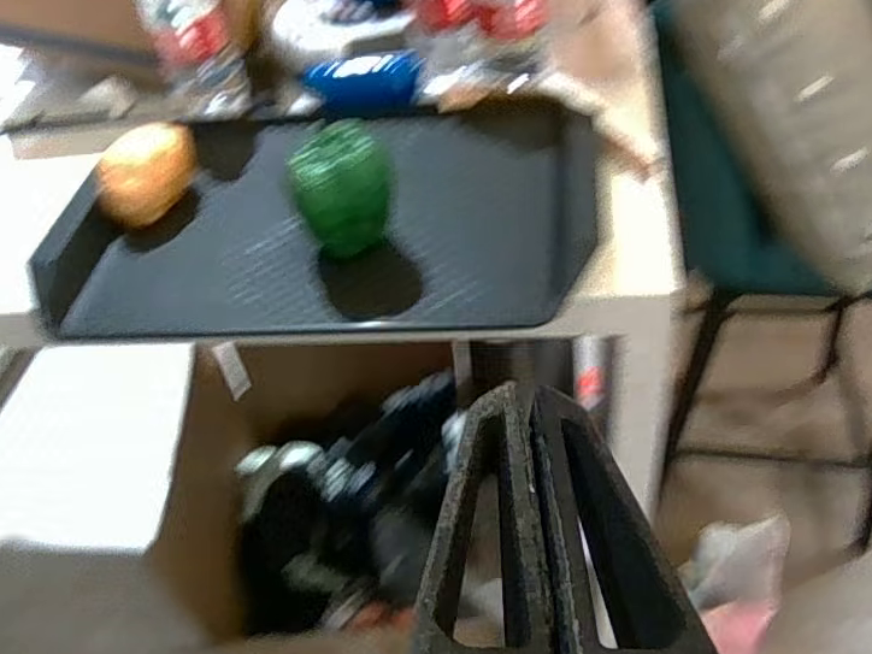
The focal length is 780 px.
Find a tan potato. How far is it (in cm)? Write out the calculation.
Position in the image: (145, 171)
Edge pixels: (104, 210), (192, 133)
Size in pixels = √((192 - 104)² + (210 - 133)²) = 117 px
True size ≈ 9.6 cm
Distance = focal length · true size / size in pixels = 780 · 9.6 / 117 = 64.0 cm
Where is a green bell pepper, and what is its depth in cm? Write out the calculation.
Position in the image: (341, 184)
Edge pixels: (316, 128), (376, 248)
Size in pixels = √((376 - 316)² + (248 - 128)²) = 134 px
True size ≈ 9.1 cm
Distance = focal length · true size / size in pixels = 780 · 9.1 / 134 = 53.0 cm
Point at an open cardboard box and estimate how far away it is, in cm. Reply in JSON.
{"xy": [313, 506], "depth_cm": 123.8}
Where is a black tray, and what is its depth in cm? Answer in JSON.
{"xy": [459, 266], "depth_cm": 55.5}
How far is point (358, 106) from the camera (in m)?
0.705
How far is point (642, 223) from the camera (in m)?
0.569
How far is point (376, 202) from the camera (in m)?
0.544
